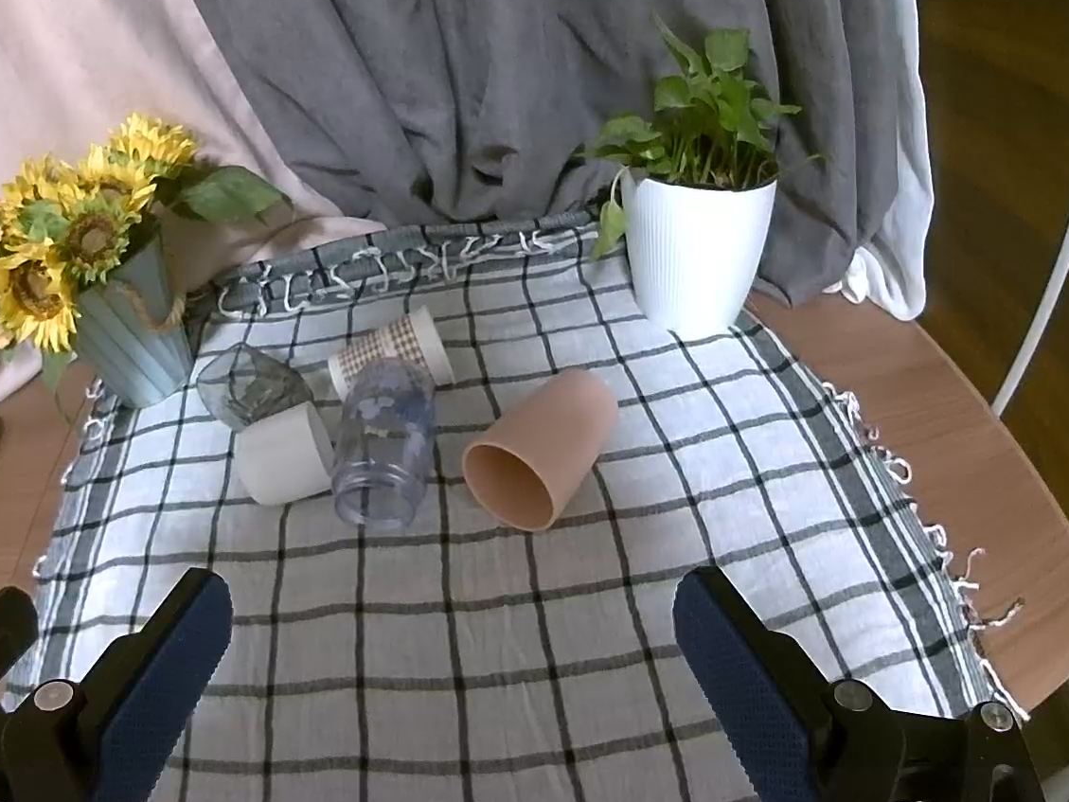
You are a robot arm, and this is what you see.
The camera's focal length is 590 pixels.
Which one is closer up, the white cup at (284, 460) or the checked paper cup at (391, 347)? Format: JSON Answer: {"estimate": "white cup"}
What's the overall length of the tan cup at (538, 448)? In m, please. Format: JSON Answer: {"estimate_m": 0.12}
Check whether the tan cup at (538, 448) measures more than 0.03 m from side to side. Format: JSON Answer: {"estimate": true}
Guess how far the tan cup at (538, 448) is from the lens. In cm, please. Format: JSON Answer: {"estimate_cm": 35}
